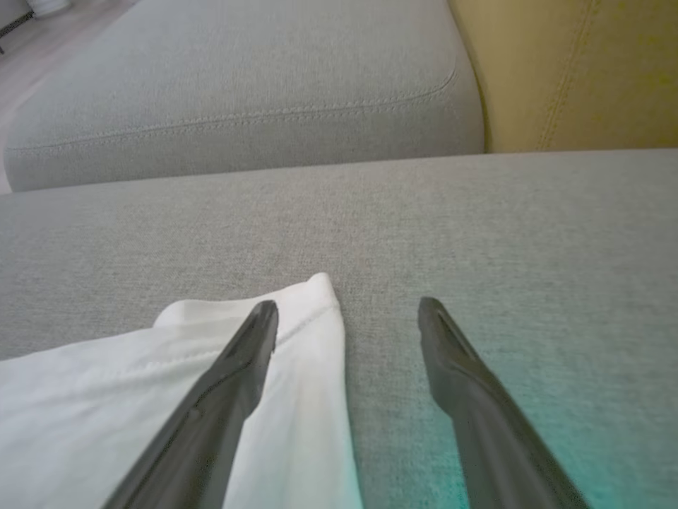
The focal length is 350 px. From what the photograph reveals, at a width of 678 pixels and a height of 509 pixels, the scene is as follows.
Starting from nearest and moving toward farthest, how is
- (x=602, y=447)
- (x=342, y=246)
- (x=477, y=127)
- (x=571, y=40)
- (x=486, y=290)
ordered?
(x=602, y=447) → (x=486, y=290) → (x=342, y=246) → (x=571, y=40) → (x=477, y=127)

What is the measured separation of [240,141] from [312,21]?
168 millimetres

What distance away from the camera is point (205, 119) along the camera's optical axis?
1.142 ft

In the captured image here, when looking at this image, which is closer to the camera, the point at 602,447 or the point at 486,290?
the point at 602,447

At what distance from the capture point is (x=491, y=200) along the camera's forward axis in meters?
0.166

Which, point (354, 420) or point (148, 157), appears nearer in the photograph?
point (354, 420)

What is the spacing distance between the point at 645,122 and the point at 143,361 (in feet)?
1.163

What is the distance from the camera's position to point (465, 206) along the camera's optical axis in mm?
164

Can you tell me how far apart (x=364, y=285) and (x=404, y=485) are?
0.227 feet

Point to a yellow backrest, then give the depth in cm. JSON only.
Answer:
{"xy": [633, 71], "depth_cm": 23.7}

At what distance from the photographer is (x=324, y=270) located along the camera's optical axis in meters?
0.143

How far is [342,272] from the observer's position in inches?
5.57

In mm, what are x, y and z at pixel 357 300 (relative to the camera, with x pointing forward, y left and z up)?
(130, -7, -17)

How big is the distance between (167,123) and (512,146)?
0.336m

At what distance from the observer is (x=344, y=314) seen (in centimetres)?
12.6

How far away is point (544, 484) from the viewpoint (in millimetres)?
51

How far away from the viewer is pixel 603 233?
141 mm

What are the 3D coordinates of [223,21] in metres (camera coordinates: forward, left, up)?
(0.425, 0.136, 0.273)
